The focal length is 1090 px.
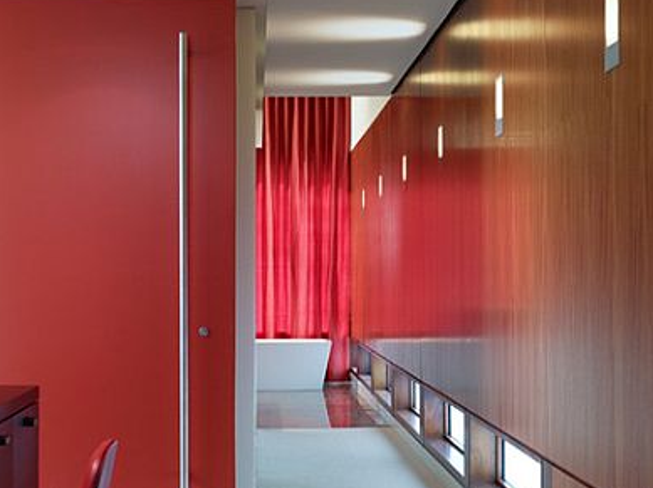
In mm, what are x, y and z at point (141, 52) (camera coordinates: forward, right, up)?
(5144, -873, 904)

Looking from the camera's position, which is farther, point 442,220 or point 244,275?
point 442,220

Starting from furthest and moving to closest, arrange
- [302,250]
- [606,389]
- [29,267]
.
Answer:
1. [302,250]
2. [29,267]
3. [606,389]

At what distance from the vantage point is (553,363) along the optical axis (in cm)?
408

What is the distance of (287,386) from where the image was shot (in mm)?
12594

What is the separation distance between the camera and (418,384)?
24.9 ft

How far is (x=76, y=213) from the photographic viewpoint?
5.11 m

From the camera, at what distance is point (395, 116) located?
8745mm

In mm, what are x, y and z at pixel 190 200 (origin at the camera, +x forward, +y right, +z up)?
(5127, -642, 206)

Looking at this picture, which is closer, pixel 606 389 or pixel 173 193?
pixel 606 389

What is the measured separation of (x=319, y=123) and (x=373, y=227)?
3.19 m

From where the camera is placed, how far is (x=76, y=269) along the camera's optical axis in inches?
201

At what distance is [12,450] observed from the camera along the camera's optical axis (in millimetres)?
3543

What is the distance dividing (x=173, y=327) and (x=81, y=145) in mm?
969

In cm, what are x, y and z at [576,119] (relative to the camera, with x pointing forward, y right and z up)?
(383, 87, 43)

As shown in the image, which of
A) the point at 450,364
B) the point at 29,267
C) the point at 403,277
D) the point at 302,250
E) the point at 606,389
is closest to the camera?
the point at 606,389

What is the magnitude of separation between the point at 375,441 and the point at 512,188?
160 inches

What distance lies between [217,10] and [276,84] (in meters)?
3.39

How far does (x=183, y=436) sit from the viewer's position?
5.05m

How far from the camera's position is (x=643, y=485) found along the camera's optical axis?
3132 mm

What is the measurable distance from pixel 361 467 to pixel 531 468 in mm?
2514

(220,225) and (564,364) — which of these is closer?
(564,364)

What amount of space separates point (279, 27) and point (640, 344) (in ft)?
12.8
